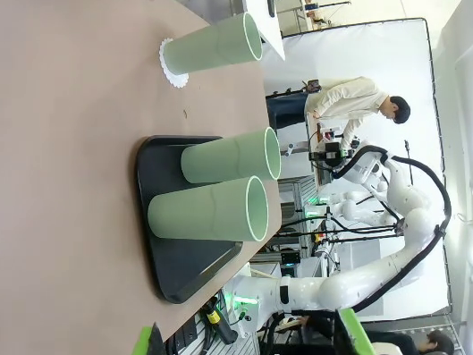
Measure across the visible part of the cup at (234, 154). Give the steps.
Actual span ≈ 16.3 cm
Opposite edges: (181, 157), (279, 152)
Span in pixels = √((279 - 181)² + (157 - 152)²) = 98 px
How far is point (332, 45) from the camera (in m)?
3.46
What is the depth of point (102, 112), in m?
0.37
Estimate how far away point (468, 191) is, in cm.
389.5
